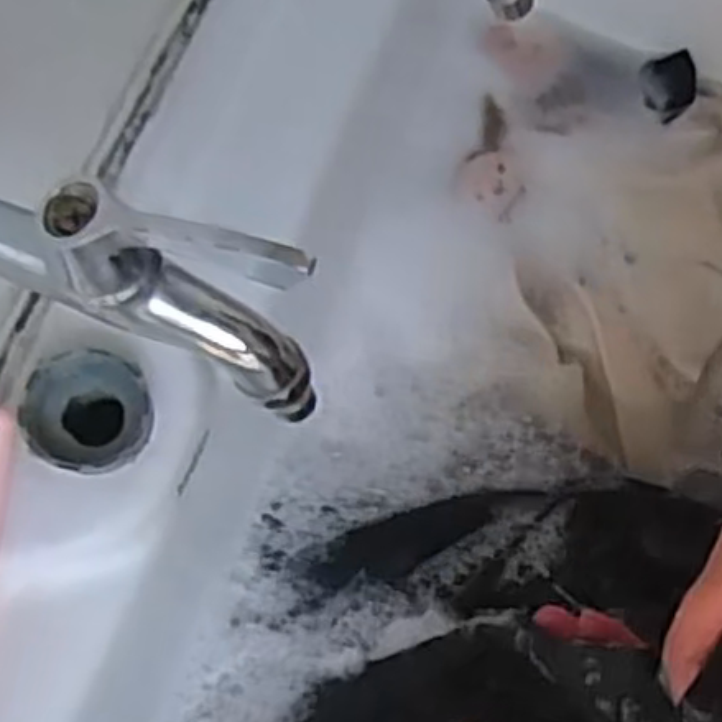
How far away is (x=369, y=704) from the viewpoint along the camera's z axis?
1.720 ft

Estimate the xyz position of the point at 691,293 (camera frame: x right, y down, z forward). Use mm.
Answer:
(190, -38, 611)

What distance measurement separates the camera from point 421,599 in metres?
0.55

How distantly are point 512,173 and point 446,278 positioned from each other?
0.245 feet

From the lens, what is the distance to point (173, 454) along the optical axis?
18.82 inches

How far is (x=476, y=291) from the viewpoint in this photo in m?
0.61

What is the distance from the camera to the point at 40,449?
1.505 feet

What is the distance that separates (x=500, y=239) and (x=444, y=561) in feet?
0.62

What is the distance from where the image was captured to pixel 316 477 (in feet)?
1.92

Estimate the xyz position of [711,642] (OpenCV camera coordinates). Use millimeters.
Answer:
(109, 87, 320)

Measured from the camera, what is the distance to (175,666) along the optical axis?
1.864ft

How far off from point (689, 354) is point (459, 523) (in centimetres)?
16.9

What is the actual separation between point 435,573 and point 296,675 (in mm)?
90

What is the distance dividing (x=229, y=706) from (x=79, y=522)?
0.15 m

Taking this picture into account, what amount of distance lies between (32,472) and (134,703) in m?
0.16

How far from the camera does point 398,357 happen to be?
1.986 ft

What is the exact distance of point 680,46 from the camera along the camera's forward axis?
64.5 centimetres

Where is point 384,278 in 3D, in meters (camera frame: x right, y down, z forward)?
(0.015, -0.044, 0.617)
